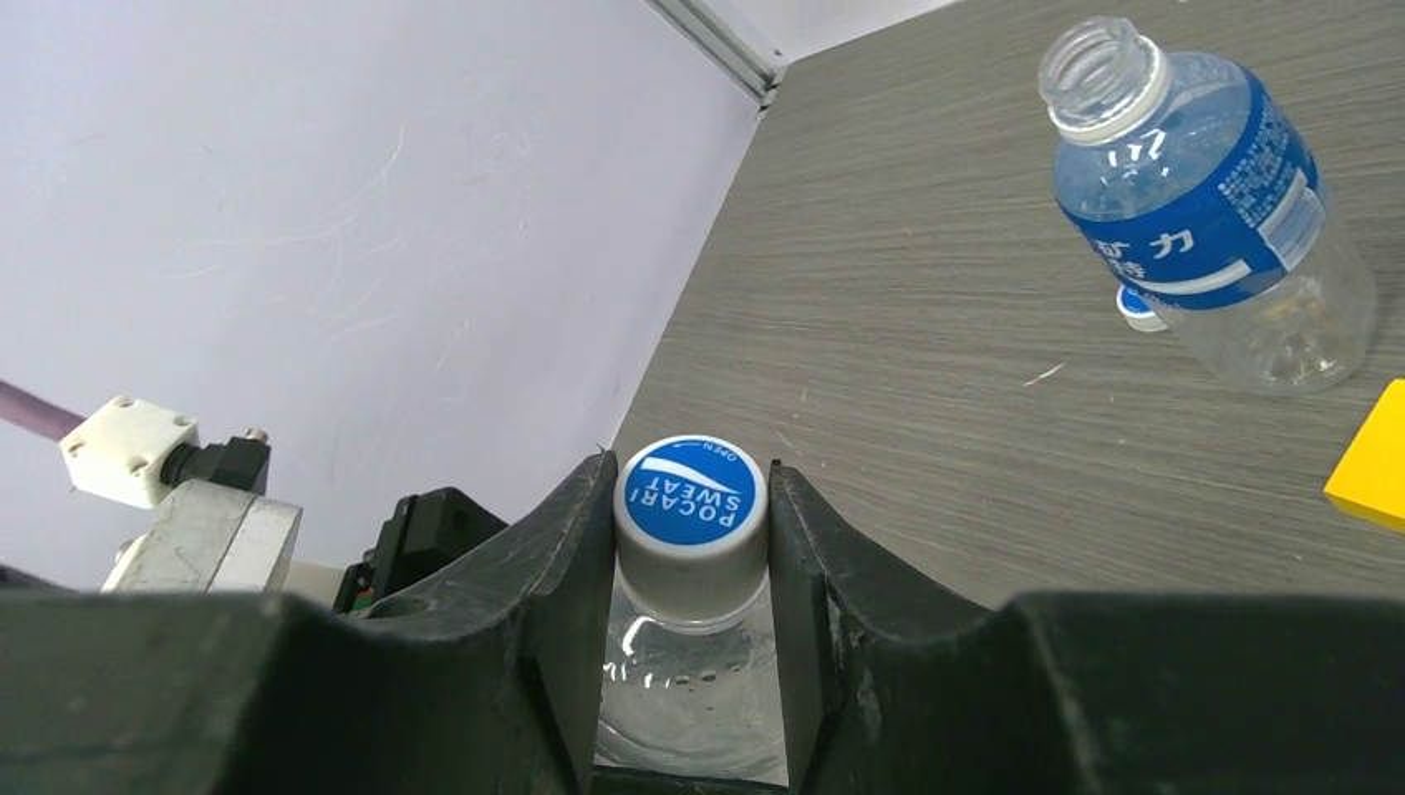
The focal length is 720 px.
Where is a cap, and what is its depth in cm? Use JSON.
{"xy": [690, 487], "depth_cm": 13.2}
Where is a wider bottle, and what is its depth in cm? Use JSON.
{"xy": [1187, 181], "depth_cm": 21.0}
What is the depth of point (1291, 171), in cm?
21.6
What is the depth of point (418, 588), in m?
0.084
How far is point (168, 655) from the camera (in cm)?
3.2
